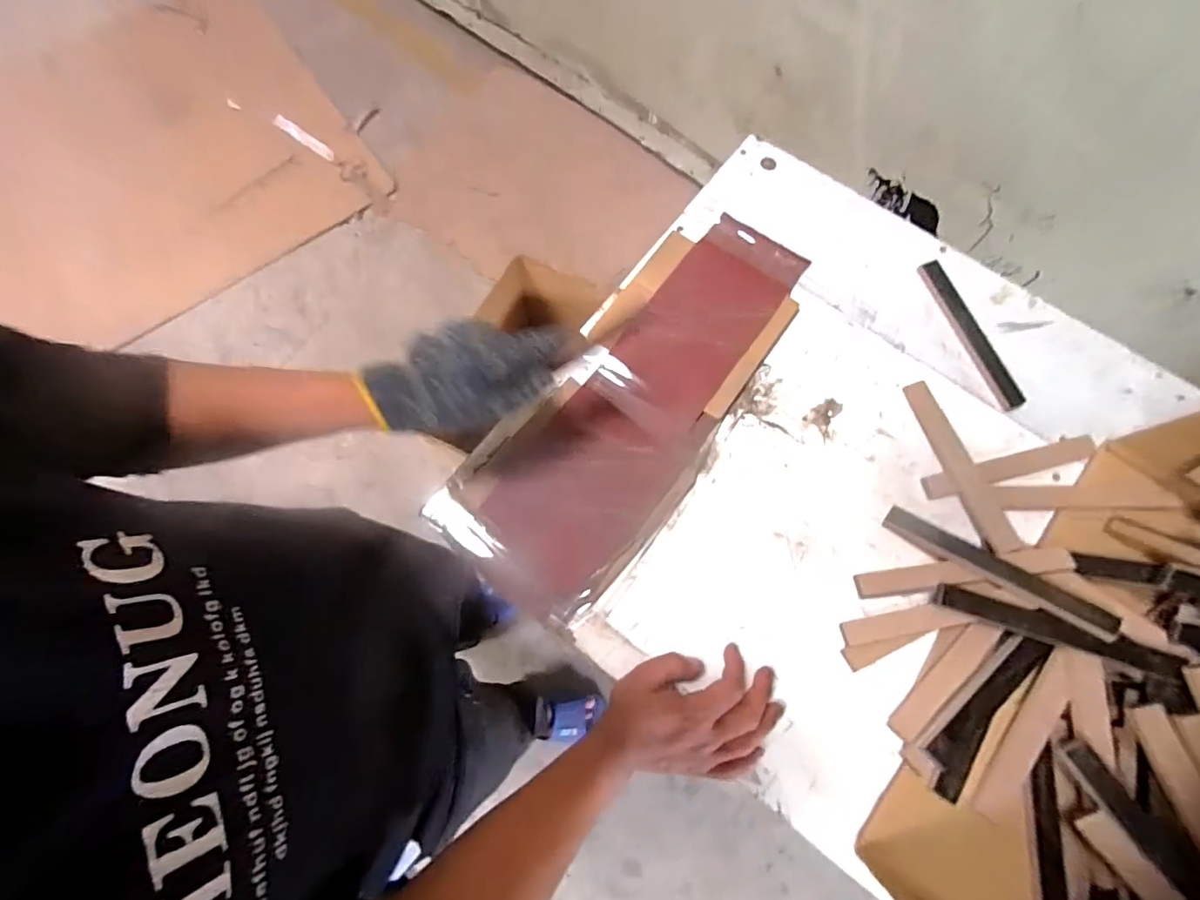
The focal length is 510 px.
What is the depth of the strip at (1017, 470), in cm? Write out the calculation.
Endpoints: (923, 490), (1095, 445)
Actual size ≈ 17.4 cm
Apparent size = √((1095 - 923)² + (490 - 445)²) = 178 px
Distance = focal length × actual size / apparent size = 510 × 17.4 / 178 = 49.9 cm
